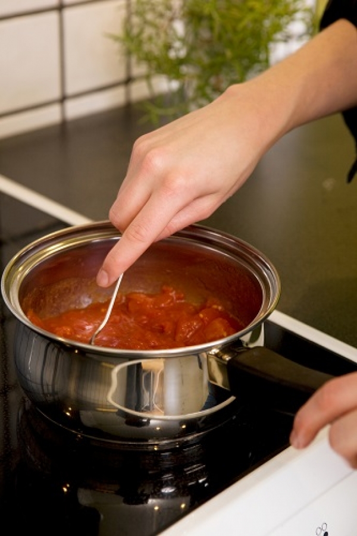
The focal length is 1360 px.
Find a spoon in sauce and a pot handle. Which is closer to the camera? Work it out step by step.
Spoon in sauce: at (107, 311), depth ≈ 92.1 cm
Pot handle: at (265, 377), depth ≈ 80.5 cm
Depths: 80.5 < 92.1
Closer to the camera: pot handle
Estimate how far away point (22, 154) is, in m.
1.30
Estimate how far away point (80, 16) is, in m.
1.34
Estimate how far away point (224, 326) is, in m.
0.93
